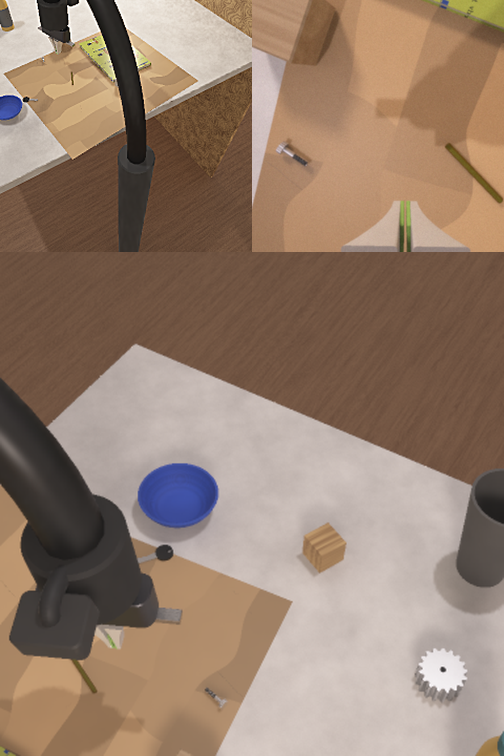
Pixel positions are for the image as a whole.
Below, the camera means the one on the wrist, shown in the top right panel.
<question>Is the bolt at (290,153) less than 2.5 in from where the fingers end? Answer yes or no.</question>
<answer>No.</answer>
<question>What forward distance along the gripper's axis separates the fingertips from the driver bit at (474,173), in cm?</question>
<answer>6.9 cm.</answer>
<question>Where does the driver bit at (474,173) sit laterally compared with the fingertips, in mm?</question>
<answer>48 mm to the right.</answer>
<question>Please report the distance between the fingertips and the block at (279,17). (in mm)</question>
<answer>124 mm.</answer>
